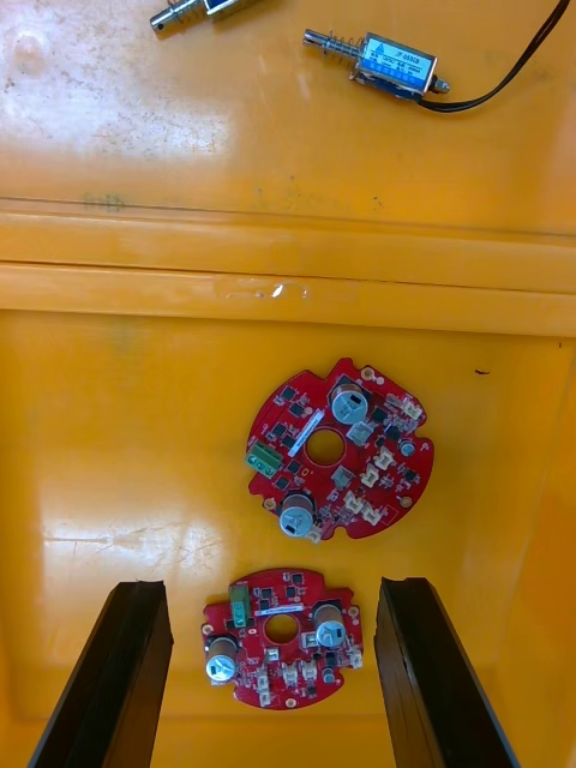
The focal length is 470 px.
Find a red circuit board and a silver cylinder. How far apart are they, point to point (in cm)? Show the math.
Red circuit board: at (257, 654), depth: about 27.1 cm
Silver cylinder: at (329, 625), depth: about 25.3 cm
Difference across the image: about 4.8 cm
Depth difference = 27.1 - 25.3 = 1.8 cm
Straight-line distance = sqrt(difference across the image^2 + depth difference^2) = sqrt(4.8^2 + 1.8^2) = 5.1 cm
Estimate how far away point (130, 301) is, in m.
0.155
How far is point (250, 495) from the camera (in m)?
0.250
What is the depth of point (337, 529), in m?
0.259
